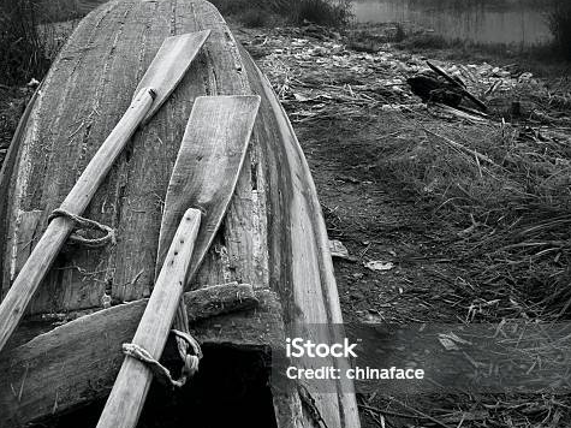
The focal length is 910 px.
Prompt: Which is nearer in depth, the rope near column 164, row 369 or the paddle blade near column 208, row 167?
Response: rope

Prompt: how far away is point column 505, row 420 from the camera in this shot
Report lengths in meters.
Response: 2.53

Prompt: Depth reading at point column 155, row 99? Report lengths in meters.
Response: 2.78

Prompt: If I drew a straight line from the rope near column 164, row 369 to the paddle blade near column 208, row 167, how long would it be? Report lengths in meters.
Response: 0.72

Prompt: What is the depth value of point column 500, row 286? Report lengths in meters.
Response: 3.10

